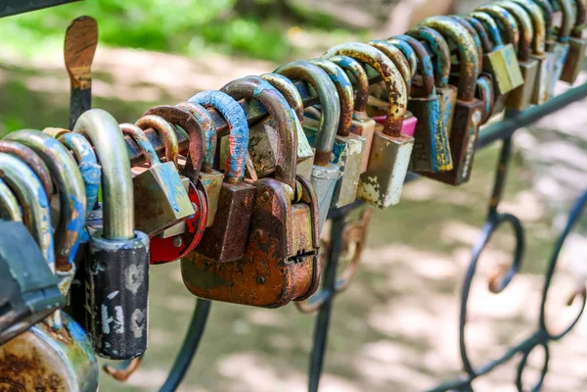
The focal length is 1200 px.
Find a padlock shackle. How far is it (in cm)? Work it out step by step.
Pixel: (65, 189)
Edges: (39, 130), (73, 263)
Size in pixels = √((73 - 39)² + (263 - 130)²) = 137 px
Physical size ≈ 6.3 cm
Distance = focal length × physical size / size in pixels = 1200 × 6.3 / 137 = 55.2 cm
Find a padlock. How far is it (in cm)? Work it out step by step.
Pixel: (114, 250)
Edges: (103, 111), (122, 358)
Size in pixels = √((122 - 103)² + (358 - 111)²) = 248 px
Physical size ≈ 12.0 cm
Distance = focal length × physical size / size in pixels = 1200 × 12.0 / 248 = 58.1 cm
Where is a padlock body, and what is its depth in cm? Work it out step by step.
Pixel: (261, 257)
Edges: (209, 299), (310, 214)
Size in pixels = √((310 - 209)² + (299 - 214)²) = 132 px
Physical size ≈ 7.4 cm
Distance = focal length × physical size / size in pixels = 1200 × 7.4 / 132 = 67.3 cm
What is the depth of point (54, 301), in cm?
52.0
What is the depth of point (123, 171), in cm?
57.6
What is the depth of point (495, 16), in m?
0.879
